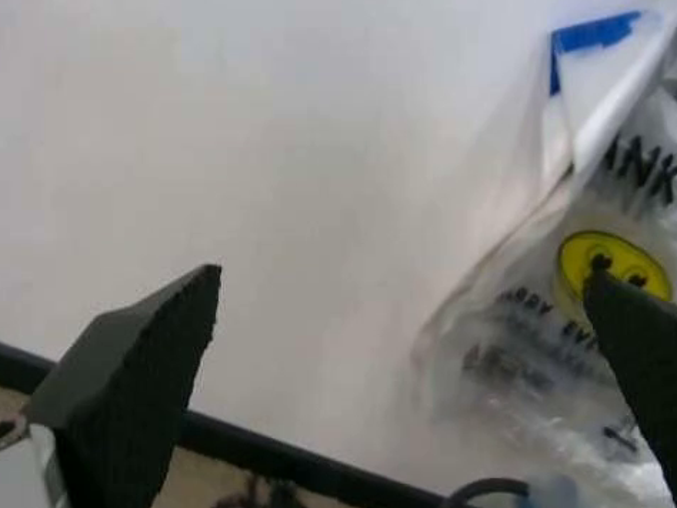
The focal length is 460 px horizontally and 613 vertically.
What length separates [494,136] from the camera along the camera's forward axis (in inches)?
17.10

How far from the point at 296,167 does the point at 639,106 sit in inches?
12.10

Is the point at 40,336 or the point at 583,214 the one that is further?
the point at 40,336

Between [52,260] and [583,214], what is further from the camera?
[52,260]

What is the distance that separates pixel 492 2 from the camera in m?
0.393

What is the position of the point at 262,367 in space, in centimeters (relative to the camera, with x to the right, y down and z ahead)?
(-9.0, 10.2, 55.6)

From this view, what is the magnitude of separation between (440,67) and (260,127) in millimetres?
170

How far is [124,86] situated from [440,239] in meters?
0.320

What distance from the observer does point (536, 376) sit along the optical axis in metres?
0.499

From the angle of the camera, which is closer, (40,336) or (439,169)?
(439,169)

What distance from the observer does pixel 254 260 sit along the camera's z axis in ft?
1.644

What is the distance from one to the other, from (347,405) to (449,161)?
10.21 inches

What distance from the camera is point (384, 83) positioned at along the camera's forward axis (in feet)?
1.391

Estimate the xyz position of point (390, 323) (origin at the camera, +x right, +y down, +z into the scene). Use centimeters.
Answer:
(5.9, 5.9, 52.0)

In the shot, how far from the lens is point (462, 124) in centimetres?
43.3

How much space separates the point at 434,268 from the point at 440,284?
0.016 meters

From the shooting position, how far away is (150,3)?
414mm

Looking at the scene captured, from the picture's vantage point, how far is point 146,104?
448mm

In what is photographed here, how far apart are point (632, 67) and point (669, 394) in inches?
12.22

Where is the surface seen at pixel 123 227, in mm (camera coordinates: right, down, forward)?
(-223, -20, 498)

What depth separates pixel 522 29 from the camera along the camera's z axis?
1.308ft
